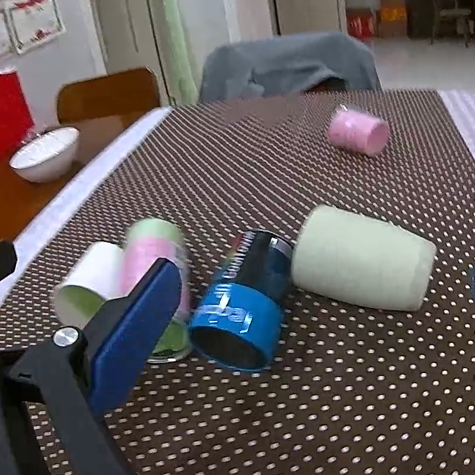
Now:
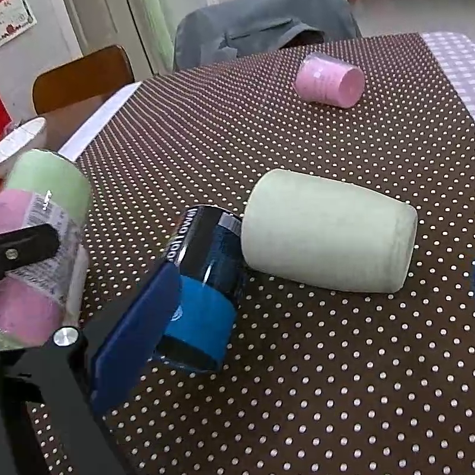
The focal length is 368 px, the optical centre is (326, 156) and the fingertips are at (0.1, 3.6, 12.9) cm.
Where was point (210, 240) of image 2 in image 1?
[264, 260]
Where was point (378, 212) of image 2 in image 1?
[406, 244]
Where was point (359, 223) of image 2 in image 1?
[390, 252]
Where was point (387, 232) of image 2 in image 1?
[412, 261]
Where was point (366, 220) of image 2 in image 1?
[395, 251]
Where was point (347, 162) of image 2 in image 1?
[372, 203]
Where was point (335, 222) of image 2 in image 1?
[371, 251]
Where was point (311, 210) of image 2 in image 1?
[351, 240]
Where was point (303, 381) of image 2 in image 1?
[336, 380]
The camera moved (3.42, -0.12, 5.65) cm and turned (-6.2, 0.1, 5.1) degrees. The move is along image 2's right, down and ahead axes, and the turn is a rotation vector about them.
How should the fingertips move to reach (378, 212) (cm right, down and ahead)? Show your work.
Same point in image 1: (406, 244)
Lens distortion: too large to triangulate
Depth ≈ 22.2 cm
Right of the camera = (x - centre x) × depth / focal length = (378 - 326) × 22.2 / 368 = 3.1 cm
Down from the camera = (y - centre y) × depth / focal length = (212 - 156) × 22.2 / 368 = 3.4 cm
Offset = (right, down, depth) - fingertips = (3.1, 3.4, 22.2) - (0.1, 3.6, 12.9) = (3.0, -0.2, 9.3) cm
Would the fingertips close on that exact spot? no
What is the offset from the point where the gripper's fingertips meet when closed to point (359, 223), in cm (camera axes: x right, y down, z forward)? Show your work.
Same point in image 1: (390, 252)
Lens distortion: too large to triangulate
Depth ≈ 21.9 cm
Right of the camera = (x - centre x) × depth / focal length = (359 - 326) × 21.9 / 368 = 2.0 cm
Down from the camera = (y - centre y) × depth / focal length = (223 - 156) × 21.9 / 368 = 4.0 cm
Offset = (right, down, depth) - fingertips = (2.0, 4.0, 21.9) - (0.1, 3.6, 12.9) = (1.9, 0.4, 9.0) cm
Would the fingertips close on that exact spot? no
